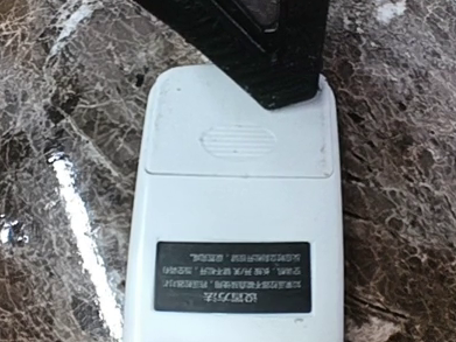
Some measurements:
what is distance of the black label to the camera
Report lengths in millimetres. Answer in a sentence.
In this image, the depth of the black label is roughly 90 millimetres.
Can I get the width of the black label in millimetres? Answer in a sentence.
From the image, the width of the black label is estimated at 16 millimetres.
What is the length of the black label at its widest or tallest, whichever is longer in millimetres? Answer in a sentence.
Measured end to end, the black label is approximately 36 millimetres.
